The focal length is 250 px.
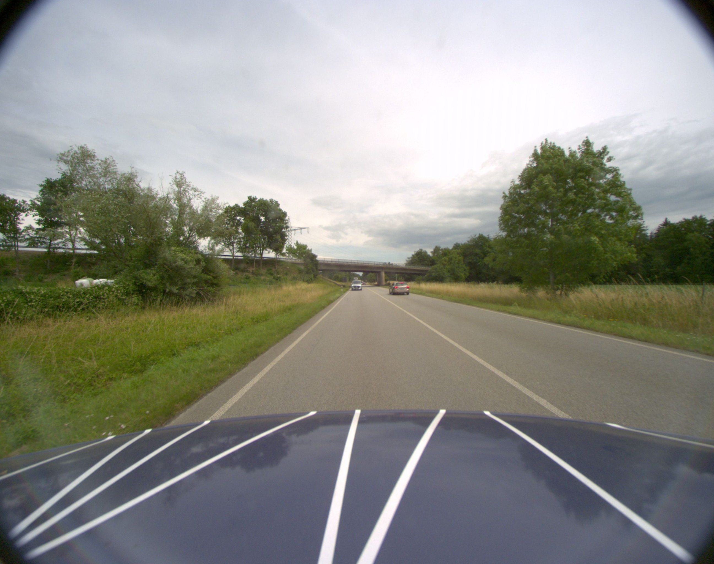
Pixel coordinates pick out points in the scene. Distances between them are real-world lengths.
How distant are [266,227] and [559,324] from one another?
53.2m

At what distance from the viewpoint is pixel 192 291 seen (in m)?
12.5

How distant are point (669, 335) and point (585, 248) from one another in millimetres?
8554

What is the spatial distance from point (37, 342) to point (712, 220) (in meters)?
108

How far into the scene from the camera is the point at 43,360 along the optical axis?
5.54 m

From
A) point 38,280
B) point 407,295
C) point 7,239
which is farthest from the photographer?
point 38,280

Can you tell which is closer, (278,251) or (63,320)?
(63,320)

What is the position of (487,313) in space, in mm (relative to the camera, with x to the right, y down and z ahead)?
(6224, 1362, 12068)

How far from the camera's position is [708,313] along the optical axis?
794 centimetres

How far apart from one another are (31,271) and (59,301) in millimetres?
41413

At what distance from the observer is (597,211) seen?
14.8 metres

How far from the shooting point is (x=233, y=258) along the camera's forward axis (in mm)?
51644

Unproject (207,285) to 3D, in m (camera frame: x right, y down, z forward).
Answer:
(-8.86, 0.07, 14.75)

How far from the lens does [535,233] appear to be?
1501 cm

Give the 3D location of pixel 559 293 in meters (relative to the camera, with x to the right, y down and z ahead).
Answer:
(11.50, 0.52, 14.32)

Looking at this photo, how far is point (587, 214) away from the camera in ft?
45.8

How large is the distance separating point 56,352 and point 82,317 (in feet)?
12.6

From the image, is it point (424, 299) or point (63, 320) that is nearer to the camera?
point (63, 320)

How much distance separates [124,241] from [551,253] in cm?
2173

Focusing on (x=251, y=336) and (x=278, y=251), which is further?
(x=278, y=251)

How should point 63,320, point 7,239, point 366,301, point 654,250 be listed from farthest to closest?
1. point 654,250
2. point 7,239
3. point 366,301
4. point 63,320

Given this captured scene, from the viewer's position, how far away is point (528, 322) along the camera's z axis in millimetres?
9252

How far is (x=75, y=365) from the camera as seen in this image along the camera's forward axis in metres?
5.32
